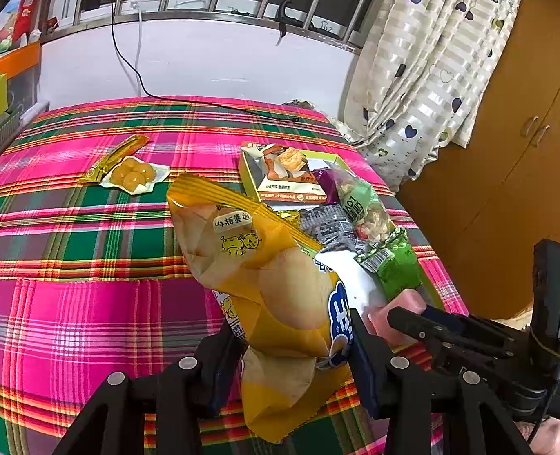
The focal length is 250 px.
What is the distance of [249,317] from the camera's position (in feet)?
0.236

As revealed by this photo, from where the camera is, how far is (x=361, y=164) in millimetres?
458

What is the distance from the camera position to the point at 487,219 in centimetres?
69.6

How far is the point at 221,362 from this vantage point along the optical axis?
0.072 metres

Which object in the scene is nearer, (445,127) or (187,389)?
(187,389)

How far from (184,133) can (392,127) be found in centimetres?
70.7

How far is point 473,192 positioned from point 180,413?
1047mm

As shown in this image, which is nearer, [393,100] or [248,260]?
[248,260]

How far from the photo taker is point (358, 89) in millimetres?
684

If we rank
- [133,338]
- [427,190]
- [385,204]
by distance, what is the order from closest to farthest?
[133,338], [385,204], [427,190]

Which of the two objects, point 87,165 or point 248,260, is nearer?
point 248,260

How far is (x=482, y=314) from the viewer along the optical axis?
0.689 metres

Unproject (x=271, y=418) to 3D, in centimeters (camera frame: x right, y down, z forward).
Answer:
(-0.4, 6.7, 7.1)

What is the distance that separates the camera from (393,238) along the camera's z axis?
25.1 centimetres

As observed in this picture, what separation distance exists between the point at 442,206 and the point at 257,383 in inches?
41.79

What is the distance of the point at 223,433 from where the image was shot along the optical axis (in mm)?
123

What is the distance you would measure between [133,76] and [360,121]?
0.717m

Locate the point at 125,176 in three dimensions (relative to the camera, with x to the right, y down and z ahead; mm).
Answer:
(-178, -63, 247)

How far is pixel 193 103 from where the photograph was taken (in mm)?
477

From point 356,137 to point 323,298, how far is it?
816 mm

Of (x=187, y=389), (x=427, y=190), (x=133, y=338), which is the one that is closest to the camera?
(x=187, y=389)

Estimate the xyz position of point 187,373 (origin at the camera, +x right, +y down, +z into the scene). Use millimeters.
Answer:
(-30, 45, 65)

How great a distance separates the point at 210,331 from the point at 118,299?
8.3 cm
